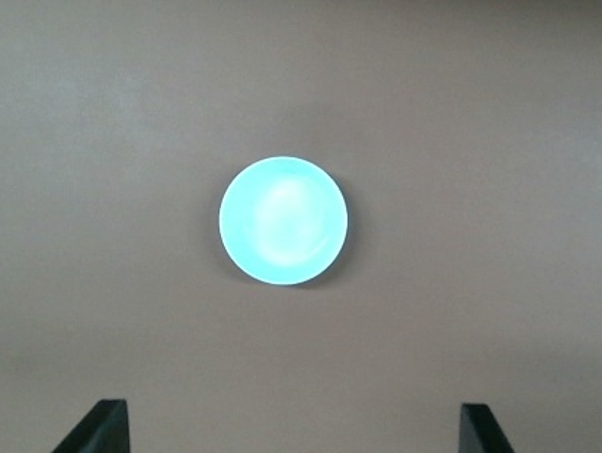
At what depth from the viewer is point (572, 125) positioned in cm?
54.7

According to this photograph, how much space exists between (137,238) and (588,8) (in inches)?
20.25

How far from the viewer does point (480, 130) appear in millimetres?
555

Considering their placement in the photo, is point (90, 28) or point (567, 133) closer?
point (567, 133)

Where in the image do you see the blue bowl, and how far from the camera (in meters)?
(282, 223), 0.568 meters

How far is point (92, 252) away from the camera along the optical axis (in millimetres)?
590

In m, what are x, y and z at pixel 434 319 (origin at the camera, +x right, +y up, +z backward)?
(0.134, -0.093, -0.562)

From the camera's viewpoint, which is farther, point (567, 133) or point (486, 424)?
point (567, 133)

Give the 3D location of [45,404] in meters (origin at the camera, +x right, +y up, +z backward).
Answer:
(-0.261, -0.182, -0.596)

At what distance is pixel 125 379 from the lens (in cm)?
58.9

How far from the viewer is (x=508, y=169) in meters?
0.553

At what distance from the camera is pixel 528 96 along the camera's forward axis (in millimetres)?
550

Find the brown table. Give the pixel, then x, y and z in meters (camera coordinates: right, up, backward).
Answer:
(567,150), at (0.269, 0.076, -0.547)

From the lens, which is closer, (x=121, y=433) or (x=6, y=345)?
(x=121, y=433)

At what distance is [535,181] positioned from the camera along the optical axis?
551 millimetres

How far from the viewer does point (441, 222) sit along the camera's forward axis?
56.0 cm

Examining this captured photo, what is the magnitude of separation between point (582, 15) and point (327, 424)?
0.487 metres

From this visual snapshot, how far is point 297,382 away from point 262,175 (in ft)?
0.692

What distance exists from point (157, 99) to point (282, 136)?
5.27 inches
